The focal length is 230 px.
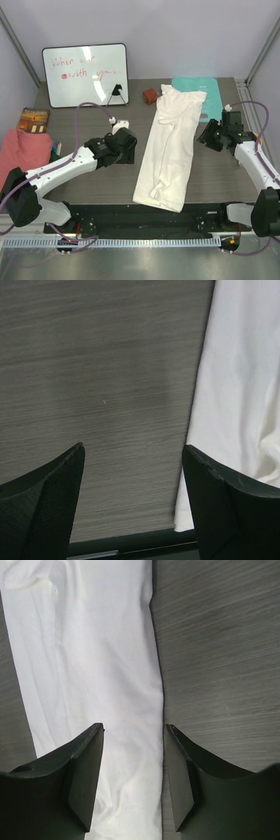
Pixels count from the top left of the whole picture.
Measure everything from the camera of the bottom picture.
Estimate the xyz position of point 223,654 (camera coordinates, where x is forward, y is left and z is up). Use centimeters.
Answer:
(21.0, -7.6, 4.2)

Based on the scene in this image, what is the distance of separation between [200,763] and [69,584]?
0.762 ft

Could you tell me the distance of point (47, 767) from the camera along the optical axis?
72 mm

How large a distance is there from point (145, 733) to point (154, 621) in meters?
0.126

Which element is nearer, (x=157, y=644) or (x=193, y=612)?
(x=193, y=612)

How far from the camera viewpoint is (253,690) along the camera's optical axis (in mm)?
208

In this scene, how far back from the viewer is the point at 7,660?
1.103ft

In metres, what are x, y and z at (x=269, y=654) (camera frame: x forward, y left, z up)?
(0.194, -0.110, 0.038)

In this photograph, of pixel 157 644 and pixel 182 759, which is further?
pixel 157 644

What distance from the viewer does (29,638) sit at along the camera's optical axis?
29.9 centimetres

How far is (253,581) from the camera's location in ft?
0.602

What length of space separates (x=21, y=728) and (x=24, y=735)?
0.013 m

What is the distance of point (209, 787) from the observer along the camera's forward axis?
0.058 meters

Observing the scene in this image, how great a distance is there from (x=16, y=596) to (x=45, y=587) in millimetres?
58

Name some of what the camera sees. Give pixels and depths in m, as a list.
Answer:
- white t-shirt (89,647): 0.259 m

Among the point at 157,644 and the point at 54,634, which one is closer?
the point at 157,644

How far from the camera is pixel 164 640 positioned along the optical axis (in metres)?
0.229

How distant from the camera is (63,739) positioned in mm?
335
